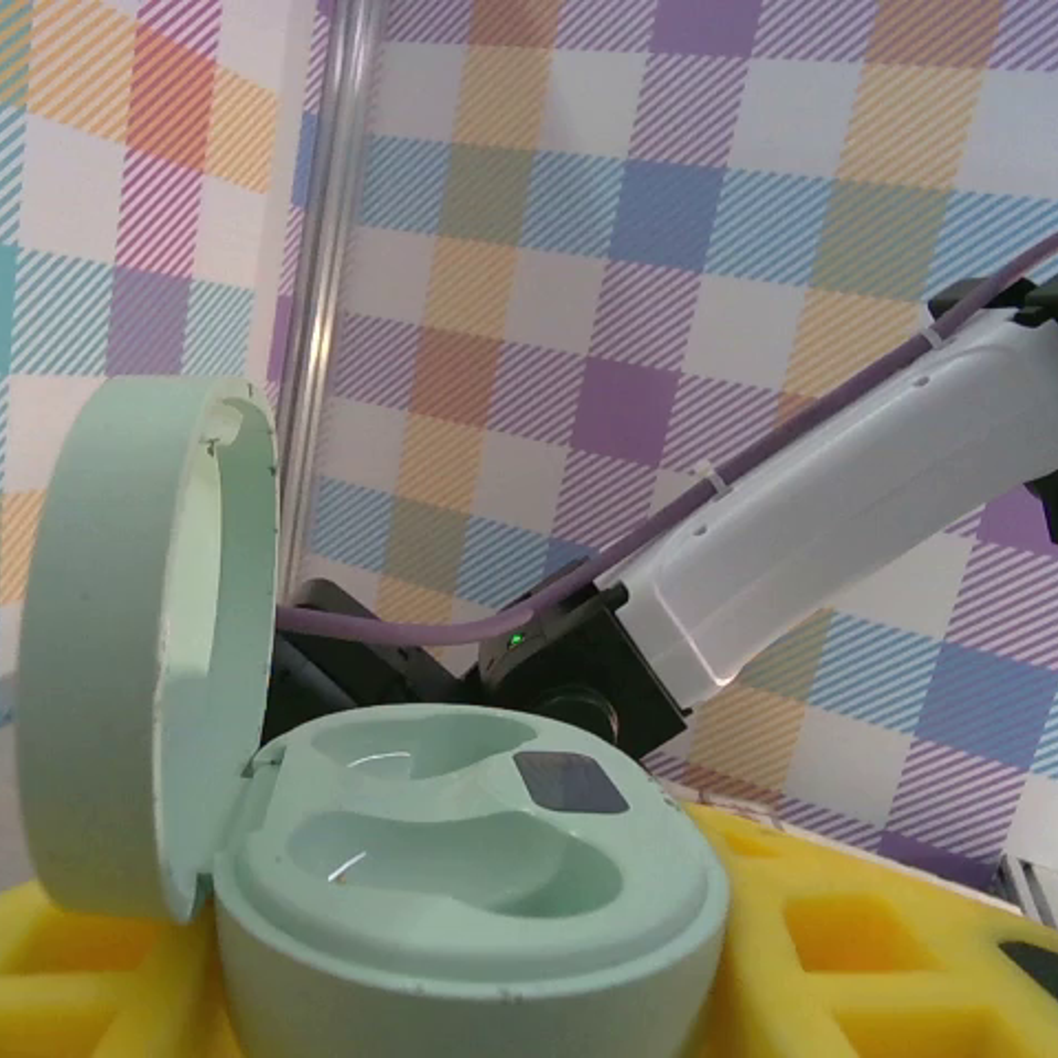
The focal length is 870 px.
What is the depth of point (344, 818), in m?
0.070
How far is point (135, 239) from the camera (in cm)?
68.8
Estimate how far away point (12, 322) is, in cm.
60.5
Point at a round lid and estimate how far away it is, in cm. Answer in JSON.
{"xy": [139, 662], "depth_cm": 5.4}
